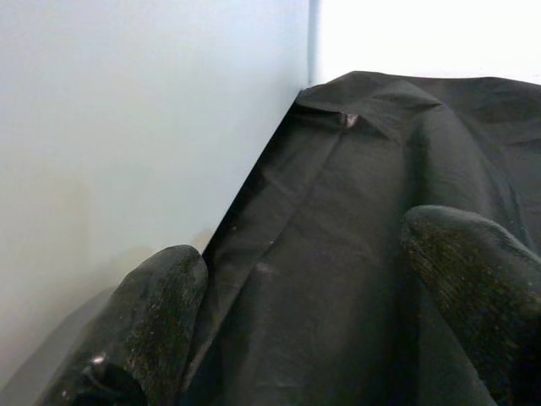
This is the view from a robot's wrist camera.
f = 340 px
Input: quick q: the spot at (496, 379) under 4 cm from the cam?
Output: No
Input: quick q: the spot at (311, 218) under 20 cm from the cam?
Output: No
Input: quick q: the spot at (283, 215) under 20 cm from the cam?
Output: No
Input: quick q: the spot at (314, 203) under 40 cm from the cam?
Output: Yes
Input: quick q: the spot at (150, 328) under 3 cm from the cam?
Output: No
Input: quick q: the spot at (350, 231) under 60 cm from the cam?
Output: Yes
